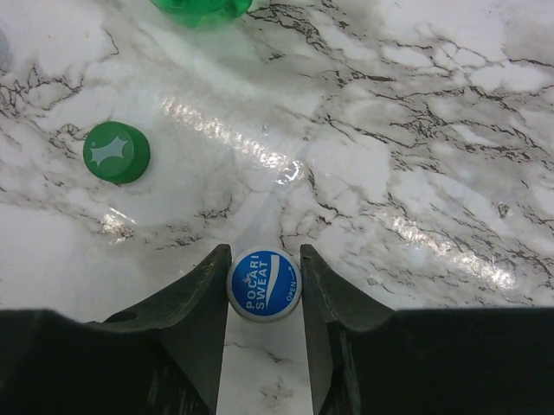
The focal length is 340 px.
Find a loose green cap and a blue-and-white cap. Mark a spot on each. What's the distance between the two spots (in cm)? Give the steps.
Loose green cap: pixel (117, 153), depth ≈ 16.2 cm
Blue-and-white cap: pixel (264, 284), depth ≈ 12.7 cm
Offset across the image ≈ 9.0 cm
Depth offset = 16.2 − 12.7 = 3.5 cm
Straight-line distance = √(offset across the image² + depth offset²) = √(9.0² + 3.5²) = 9.7 cm
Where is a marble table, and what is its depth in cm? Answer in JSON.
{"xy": [415, 130], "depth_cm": 16.3}
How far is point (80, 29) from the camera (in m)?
0.18
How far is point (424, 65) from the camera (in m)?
0.16
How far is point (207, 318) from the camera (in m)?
0.10
